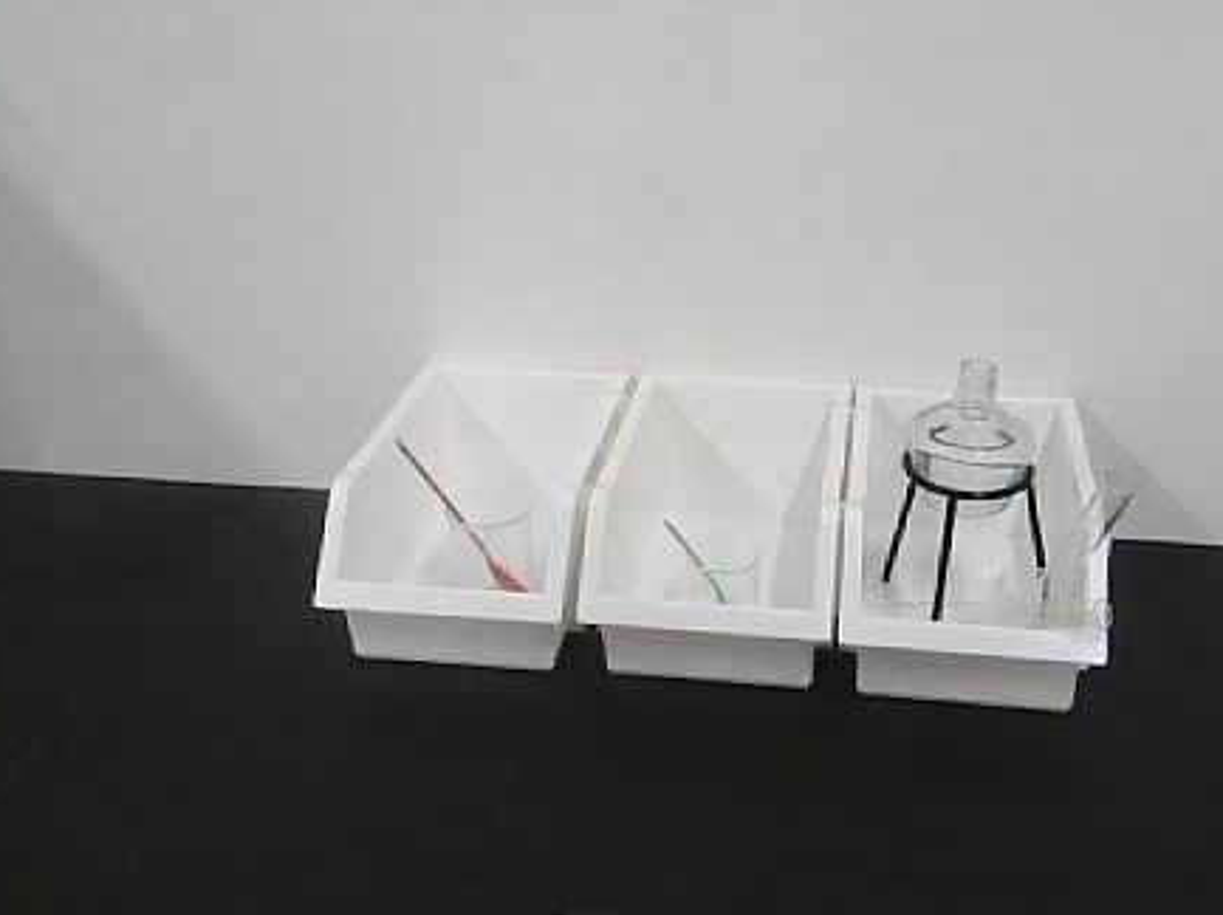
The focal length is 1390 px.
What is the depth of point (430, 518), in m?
1.011
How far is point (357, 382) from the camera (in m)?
1.050
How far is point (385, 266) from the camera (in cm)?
100.3
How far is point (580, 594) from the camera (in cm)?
85.5
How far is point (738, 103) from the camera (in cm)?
93.0
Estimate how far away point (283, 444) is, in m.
1.082
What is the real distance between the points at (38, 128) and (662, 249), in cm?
46.5
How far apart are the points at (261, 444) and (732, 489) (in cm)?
37.3
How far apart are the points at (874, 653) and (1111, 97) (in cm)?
39.0
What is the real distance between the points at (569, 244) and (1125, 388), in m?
0.405
